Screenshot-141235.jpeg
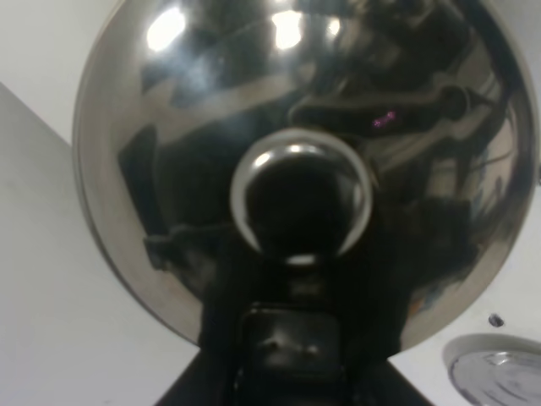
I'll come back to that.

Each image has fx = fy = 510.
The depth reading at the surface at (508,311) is 26.9 cm.
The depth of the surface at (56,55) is 29.4 cm.
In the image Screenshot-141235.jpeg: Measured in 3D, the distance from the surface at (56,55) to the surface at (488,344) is 29.7 cm.
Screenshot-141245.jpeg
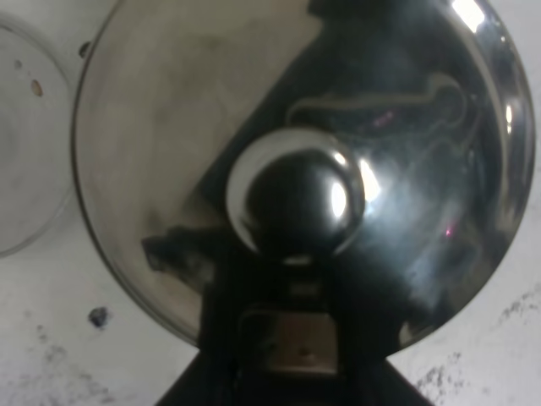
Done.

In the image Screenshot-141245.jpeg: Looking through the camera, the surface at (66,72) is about 20.8 cm away.
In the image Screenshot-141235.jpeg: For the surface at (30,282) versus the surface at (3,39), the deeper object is the surface at (30,282).
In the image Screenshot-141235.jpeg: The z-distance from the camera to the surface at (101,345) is 46.3 cm.
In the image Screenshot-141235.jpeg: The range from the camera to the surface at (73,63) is 29.2 cm.
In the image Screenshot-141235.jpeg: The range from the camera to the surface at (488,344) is 29.8 cm.
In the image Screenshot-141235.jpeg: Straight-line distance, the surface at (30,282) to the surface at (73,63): 23.2 cm.
